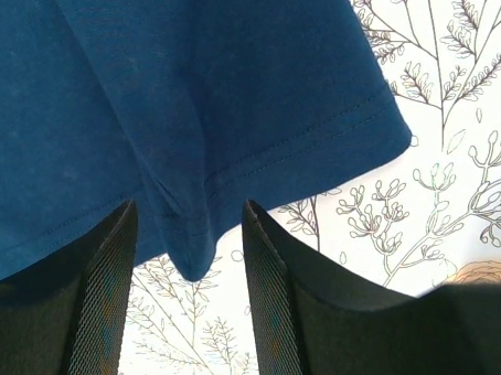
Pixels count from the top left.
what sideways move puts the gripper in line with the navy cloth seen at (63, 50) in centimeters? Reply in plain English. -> 5.0 centimeters to the left, approximately.
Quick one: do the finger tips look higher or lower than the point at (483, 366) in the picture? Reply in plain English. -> In the picture, the finger tips appear higher than the point at (483, 366).
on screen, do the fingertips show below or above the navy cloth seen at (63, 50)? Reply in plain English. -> The fingertips appear below the navy cloth seen at (63, 50) in the shot.
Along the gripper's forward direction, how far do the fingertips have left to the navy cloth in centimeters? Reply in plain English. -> 6.0 centimeters along the approach axis.
